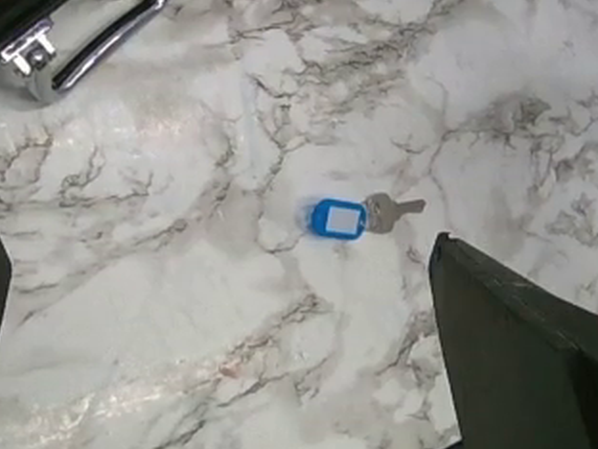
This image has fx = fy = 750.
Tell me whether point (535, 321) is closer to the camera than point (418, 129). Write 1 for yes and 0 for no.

1

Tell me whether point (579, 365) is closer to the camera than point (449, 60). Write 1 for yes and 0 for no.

1

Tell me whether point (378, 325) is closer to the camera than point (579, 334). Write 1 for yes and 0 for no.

0

